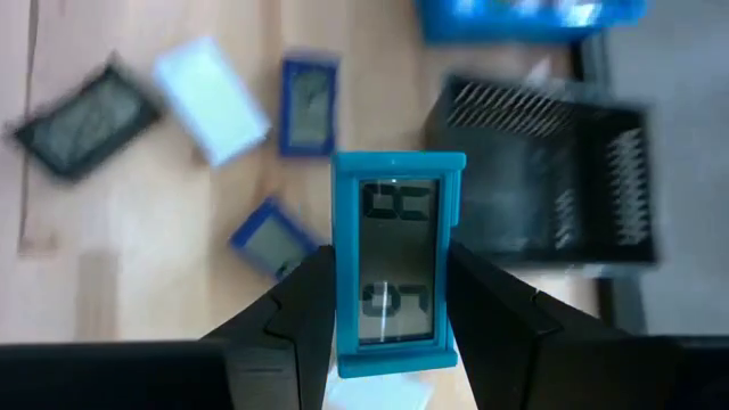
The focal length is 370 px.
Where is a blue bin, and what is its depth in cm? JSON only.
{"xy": [459, 22], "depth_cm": 21.3}
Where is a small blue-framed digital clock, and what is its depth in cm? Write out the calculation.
Location: (395, 188)
Edges: (399, 153), (399, 371)
Apparent span = 371 − 153 = 218 px
Actual span ≈ 6.0 cm
Distance from the camera = focal length × actual span ÷ apparent span = 370 × 6.0 ÷ 218 = 10.2 cm
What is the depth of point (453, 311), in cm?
9.4
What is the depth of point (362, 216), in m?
0.10
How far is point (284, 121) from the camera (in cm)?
21.6
